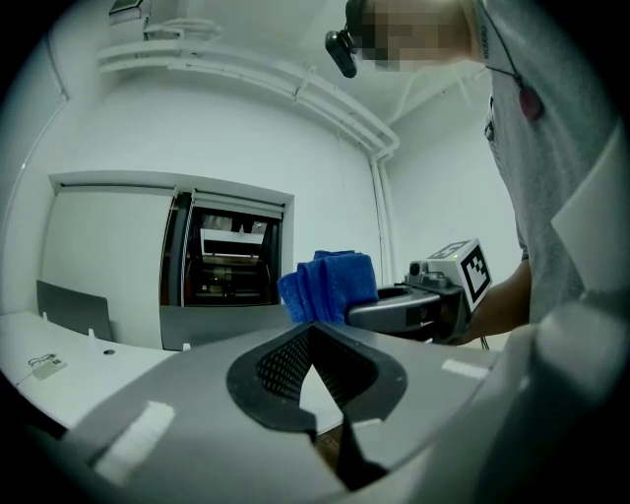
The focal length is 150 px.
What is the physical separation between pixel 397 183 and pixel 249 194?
5.779ft

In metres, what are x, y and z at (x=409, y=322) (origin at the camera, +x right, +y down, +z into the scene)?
(0.087, 0.065, 0.114)

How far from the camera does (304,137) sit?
49.32 inches

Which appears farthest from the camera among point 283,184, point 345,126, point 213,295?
point 345,126

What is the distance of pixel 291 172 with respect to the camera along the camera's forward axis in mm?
1105

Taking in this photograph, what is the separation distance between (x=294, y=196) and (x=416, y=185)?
1.450 m

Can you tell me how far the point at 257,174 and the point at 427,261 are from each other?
1.097 metres

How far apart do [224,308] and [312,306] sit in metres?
0.773

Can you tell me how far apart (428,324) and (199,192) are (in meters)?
1.286

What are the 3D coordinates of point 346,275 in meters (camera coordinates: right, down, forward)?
(0.032, 0.023, 0.137)

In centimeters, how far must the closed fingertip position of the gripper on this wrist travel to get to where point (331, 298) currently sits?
2.3

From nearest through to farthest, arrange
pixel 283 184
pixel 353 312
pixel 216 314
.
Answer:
pixel 353 312 < pixel 216 314 < pixel 283 184

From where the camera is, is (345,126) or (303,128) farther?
(345,126)

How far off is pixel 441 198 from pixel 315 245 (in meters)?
1.417

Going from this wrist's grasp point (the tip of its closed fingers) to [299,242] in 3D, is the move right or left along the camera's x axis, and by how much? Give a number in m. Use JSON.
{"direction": "left", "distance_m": 0.105}

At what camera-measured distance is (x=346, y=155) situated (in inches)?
60.86

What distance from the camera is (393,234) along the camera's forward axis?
64.76 inches

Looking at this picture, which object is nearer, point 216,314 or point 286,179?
point 216,314

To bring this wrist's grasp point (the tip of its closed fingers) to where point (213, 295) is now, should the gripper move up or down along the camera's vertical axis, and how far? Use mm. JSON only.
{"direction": "down", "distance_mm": 375}

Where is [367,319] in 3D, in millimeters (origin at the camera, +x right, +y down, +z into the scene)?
(48, 62, 121)

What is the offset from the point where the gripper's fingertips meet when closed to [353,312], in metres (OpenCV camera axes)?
(0.028, 0.003, 0.016)

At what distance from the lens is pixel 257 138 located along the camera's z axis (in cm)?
98.5

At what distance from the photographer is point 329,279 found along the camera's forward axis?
130 millimetres

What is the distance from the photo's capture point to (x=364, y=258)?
145 mm

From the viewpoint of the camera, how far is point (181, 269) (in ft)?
2.570

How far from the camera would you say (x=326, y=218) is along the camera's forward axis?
122.6cm

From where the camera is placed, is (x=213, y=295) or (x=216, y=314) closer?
(x=216, y=314)
